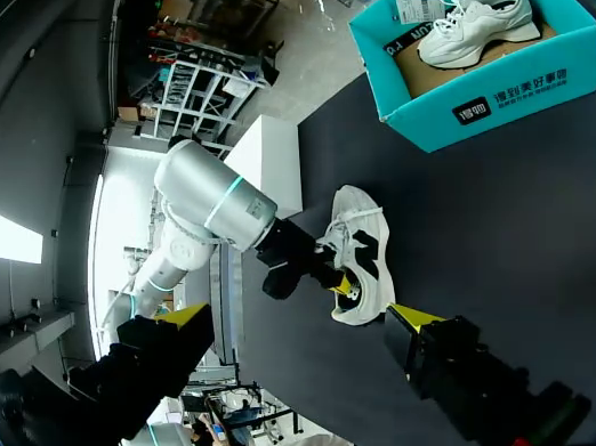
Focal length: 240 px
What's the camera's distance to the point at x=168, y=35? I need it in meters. It's roughly 2.057 m from the lens.
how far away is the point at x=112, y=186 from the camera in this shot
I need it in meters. 3.648 m.
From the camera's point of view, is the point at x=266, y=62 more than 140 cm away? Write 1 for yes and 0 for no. 1
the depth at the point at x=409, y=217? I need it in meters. About 0.422 m.
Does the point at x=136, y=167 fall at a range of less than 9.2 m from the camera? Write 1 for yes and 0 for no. 1
